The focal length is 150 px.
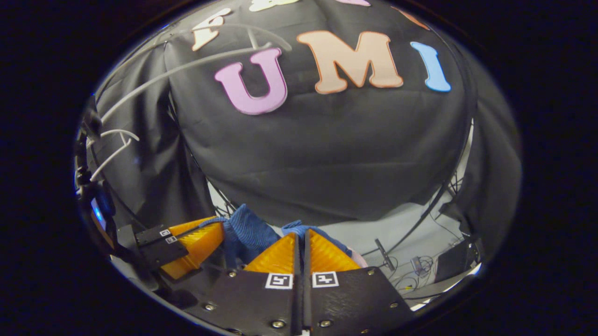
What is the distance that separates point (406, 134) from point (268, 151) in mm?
601

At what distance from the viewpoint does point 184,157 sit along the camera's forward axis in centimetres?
60.8

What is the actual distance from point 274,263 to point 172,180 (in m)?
0.83

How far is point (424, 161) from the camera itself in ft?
1.85

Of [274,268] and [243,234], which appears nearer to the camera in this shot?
[274,268]

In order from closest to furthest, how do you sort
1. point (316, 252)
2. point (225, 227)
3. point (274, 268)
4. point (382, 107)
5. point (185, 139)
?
1. point (274, 268)
2. point (316, 252)
3. point (225, 227)
4. point (382, 107)
5. point (185, 139)

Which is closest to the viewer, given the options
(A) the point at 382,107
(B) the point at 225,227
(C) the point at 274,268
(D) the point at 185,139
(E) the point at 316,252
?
(C) the point at 274,268

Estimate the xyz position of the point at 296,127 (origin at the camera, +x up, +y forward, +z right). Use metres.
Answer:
(0.189, 0.553, -0.014)

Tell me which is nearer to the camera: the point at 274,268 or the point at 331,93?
the point at 274,268

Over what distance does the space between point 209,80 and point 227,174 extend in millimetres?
536

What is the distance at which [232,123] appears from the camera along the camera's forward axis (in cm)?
55.4

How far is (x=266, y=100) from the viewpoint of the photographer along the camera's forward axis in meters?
0.49

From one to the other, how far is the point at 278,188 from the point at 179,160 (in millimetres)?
545

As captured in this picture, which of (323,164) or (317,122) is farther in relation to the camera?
(323,164)

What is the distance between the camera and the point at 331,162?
62.9 cm

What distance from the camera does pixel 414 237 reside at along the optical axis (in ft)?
2.69

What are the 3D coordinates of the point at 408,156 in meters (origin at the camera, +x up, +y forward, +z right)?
(0.075, 0.567, 0.502)

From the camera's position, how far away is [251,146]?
0.60 meters

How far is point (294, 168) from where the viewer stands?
657 millimetres

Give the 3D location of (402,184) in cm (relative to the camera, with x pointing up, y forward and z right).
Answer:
(-8.6, 68.0, 55.6)

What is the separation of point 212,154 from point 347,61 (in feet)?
2.42

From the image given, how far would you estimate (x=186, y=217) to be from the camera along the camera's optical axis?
71.4 cm
